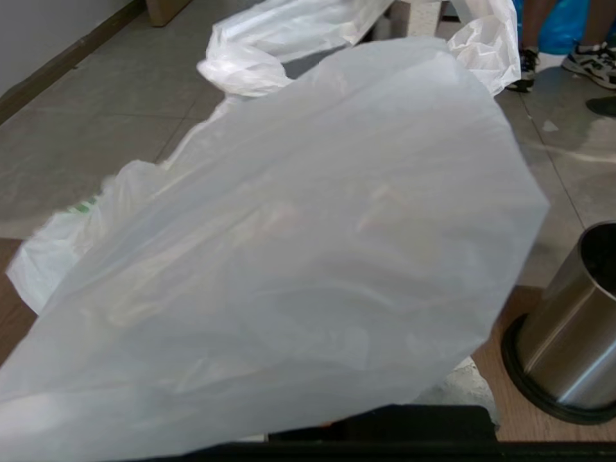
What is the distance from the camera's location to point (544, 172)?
1.216 meters

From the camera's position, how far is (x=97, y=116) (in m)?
1.453

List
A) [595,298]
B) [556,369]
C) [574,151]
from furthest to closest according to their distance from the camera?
[574,151] > [556,369] > [595,298]

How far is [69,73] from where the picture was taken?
5.548ft

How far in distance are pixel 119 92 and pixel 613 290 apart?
1642 mm

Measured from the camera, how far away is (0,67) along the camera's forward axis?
4.597 feet

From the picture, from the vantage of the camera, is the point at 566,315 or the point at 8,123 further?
the point at 8,123

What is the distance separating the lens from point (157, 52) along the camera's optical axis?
1.835 metres

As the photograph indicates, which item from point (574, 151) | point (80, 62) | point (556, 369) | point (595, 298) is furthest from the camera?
point (80, 62)

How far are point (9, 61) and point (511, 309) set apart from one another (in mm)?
1722

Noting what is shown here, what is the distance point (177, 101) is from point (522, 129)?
1217mm

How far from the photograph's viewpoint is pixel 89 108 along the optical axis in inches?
58.61

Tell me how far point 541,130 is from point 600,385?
1.003 metres

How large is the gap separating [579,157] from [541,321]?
82.5 centimetres

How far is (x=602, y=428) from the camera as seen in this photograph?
706mm

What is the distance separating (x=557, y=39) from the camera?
186.2 cm

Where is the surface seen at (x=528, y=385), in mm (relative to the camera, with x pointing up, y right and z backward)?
(-282, 402, -741)

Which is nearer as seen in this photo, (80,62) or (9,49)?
(9,49)

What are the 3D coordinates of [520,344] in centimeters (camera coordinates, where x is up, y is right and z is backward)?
(-21.5, 40.4, -77.4)

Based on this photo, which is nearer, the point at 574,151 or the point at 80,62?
the point at 574,151

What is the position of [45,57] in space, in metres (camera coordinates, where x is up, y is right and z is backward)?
(0.655, -0.992, -1.589)

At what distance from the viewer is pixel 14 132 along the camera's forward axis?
1375 millimetres

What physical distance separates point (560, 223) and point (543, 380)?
0.508 metres
